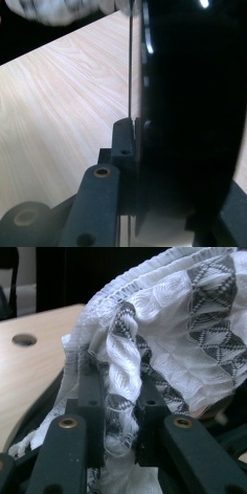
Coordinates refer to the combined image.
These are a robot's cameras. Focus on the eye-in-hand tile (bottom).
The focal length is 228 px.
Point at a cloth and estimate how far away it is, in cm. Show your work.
Location: (183, 336)
Edges: (80, 316), (207, 405)
Span in the image = √((207 - 80)² + (405 - 316)²) = 155 px
Real span ≈ 7.1 cm
Distance from the camera = focal length · real span / span in the image = 228 · 7.1 / 155 = 10.4 cm
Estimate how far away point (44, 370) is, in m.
0.41
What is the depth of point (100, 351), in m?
0.09
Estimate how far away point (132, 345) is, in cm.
8.8
